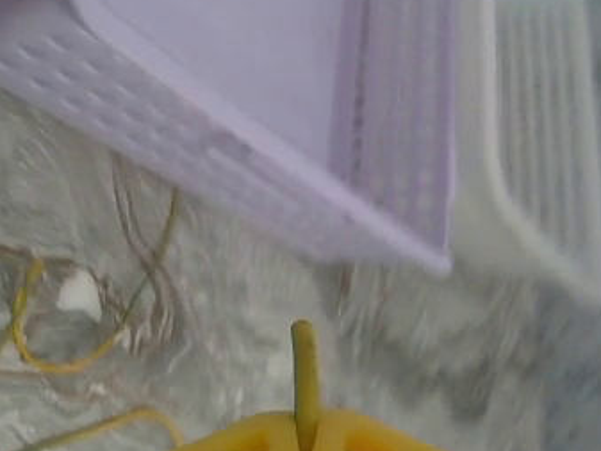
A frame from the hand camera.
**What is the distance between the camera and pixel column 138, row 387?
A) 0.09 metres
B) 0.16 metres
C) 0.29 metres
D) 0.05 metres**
C)

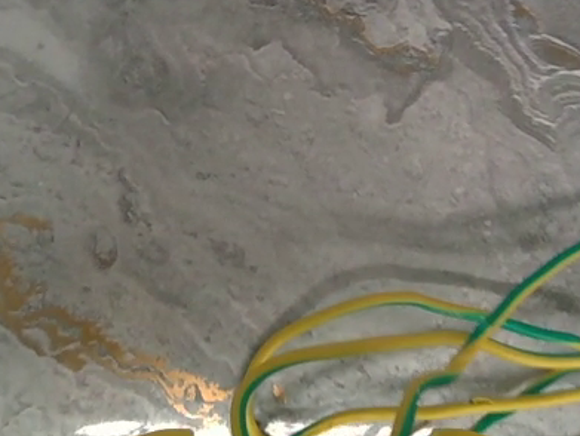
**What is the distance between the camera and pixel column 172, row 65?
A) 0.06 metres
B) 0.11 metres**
B)

